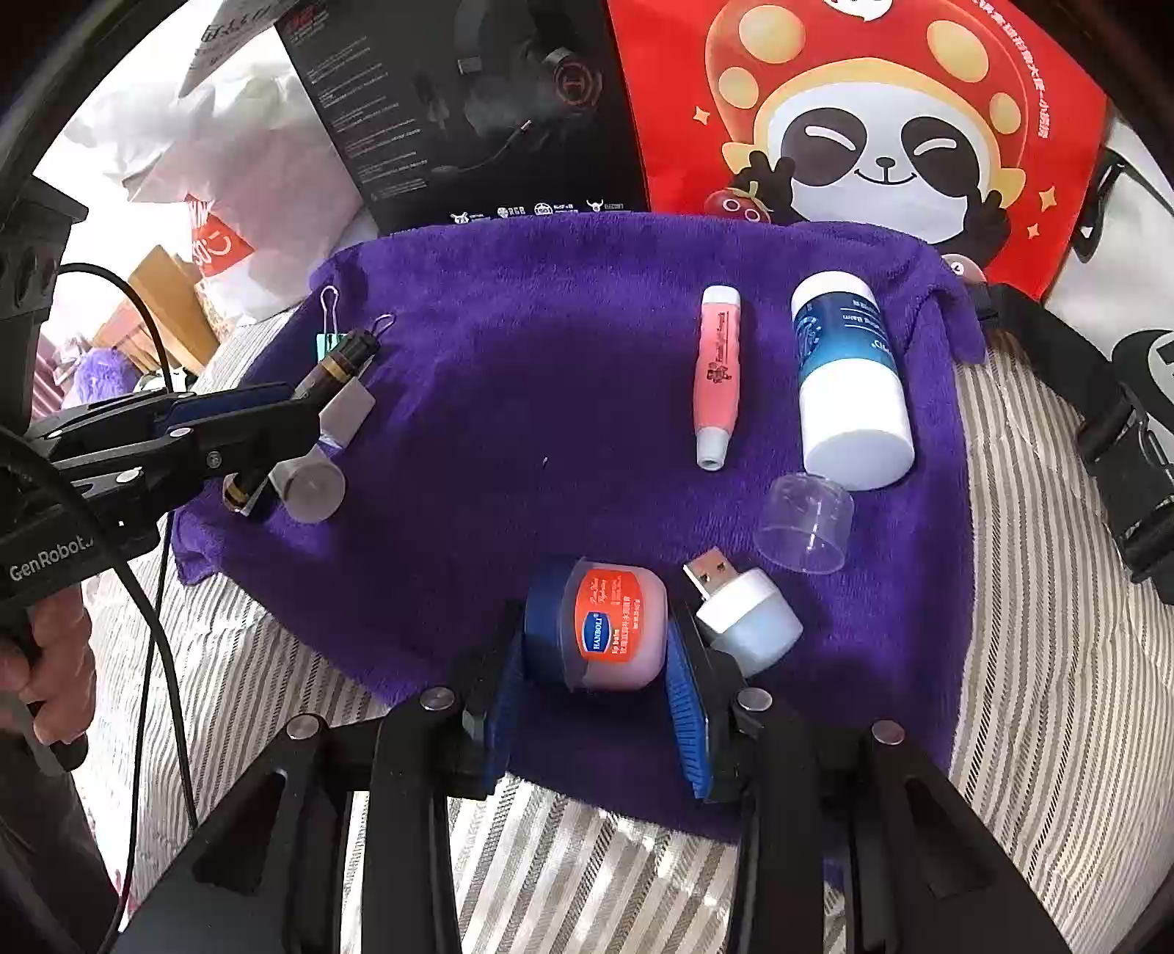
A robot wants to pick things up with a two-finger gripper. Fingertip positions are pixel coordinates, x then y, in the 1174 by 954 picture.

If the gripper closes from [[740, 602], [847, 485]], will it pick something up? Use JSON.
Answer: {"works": false, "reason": "blocked"}

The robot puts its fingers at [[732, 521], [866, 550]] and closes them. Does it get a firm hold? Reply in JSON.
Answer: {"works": true}

